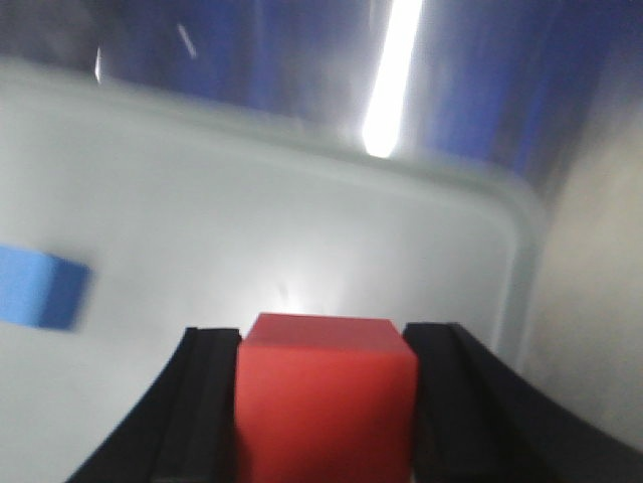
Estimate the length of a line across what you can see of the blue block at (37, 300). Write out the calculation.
True size ≈ 3.3 cm
Edge pixels: (33, 326), (46, 254)
Apparent size = sqrt((46 - 33)^2 + (326 - 254)^2) = 73 px
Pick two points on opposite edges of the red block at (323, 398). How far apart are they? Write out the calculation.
True size ≈ 3.3 cm
Edge pixels: (235, 398), (414, 398)
Apparent size = 414 - 235 = 179 px
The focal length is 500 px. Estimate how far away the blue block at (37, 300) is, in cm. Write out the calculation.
Distance from the camera = focal length * true size / apparent size = 500 * 3.3 / 73 = 22.6 cm
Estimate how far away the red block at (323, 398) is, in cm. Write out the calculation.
Distance from the camera = focal length * true size / apparent size = 500 * 3.3 / 179 = 9.2 cm
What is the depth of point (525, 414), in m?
0.08
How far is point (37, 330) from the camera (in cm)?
26.9
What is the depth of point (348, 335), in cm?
10.4
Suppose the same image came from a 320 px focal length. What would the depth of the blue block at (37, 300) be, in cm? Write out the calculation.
Distance from the camera = focal length * true size / apparent size = 320 * 3.3 / 73 = 14.5 cm
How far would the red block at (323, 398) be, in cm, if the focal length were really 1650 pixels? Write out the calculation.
Distance from the camera = focal length * true size / apparent size = 1650 * 3.3 / 179 = 30.4 cm
